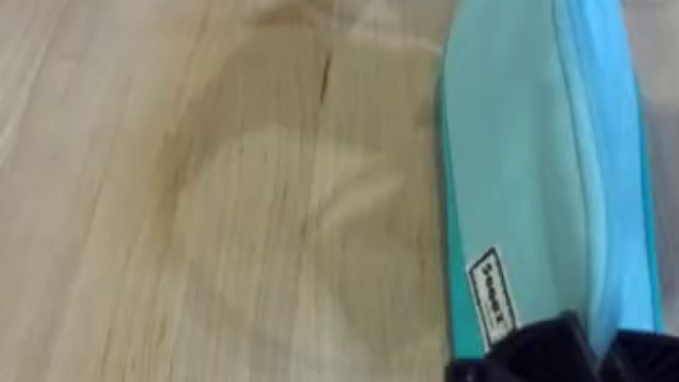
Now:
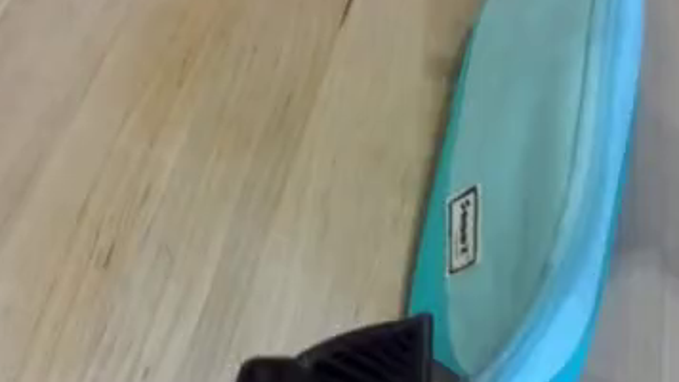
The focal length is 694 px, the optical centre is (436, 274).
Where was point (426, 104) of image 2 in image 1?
[425, 157]
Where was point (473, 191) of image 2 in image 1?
[492, 253]
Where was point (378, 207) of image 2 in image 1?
[399, 279]
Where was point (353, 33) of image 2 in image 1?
[336, 106]
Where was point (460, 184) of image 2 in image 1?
[475, 247]
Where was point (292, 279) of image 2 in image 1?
[327, 379]
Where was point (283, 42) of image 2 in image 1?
[267, 136]
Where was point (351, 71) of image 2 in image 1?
[342, 145]
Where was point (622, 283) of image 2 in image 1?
out of view
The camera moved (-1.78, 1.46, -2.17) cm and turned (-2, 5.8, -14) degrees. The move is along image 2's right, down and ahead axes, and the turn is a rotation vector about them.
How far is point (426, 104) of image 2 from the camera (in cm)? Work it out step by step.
Match in image 1: (425, 157)
Lens distortion: small
Without the rotation = (425, 157) rotated by (2, -5.8, 14) degrees = (387, 124)
Shift in x = 387 - 426 = -39 px
Pixels from centre = 387 - 436 = -49 px
Depth = (focal length * move right - pixels from centre * move ahead) / shift = (694 * (-1.78) - (-49) * (-2.17)) / (-39) = (-1235.32 - 106.33) / (-39) = -1341.65 / (-39) = 34.4 cm
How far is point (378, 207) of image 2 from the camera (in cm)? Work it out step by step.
Match in image 1: (399, 279)
Lens distortion: small
Without the rotation = (399, 279) rotated by (2, -5.8, 14) degrees = (331, 237)
Shift in x = 331 - 378 = -47 px
Pixels from centre = 331 - 436 = -105 px
Depth = (focal length * move right - pixels from centre * move ahead) / shift = (694 * (-1.78) - (-105) * (-2.17)) / (-47) = (-1235.32 - 227.85) / (-47) = -1463.17 / (-47) = 31.1 cm
